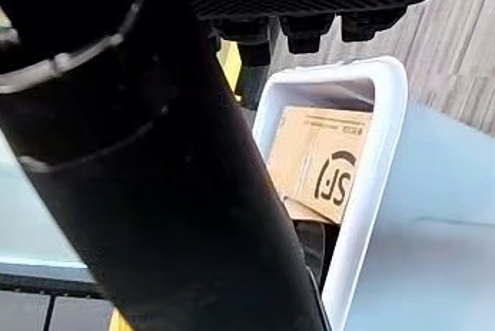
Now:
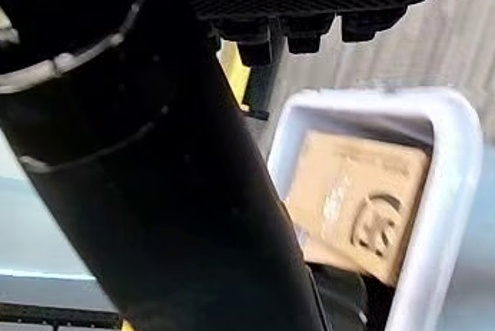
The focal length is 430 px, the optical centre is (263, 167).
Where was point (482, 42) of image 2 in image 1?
[455, 30]
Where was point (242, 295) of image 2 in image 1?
on the gripper
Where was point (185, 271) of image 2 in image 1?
on the gripper
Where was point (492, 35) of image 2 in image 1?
[464, 24]
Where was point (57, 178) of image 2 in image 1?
on the gripper
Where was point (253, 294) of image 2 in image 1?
on the gripper
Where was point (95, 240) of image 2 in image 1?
on the gripper
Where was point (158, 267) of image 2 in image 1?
on the gripper
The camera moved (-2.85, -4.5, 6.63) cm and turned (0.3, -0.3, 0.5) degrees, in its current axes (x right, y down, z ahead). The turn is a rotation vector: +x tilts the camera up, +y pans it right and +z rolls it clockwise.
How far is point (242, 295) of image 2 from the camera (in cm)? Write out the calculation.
In image 1: it moves with the camera, so can't triangulate
Depth by eye: about 7.1 cm
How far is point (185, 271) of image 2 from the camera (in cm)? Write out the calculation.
In image 1: it moves with the camera, so can't triangulate
Depth by eye: about 6.6 cm
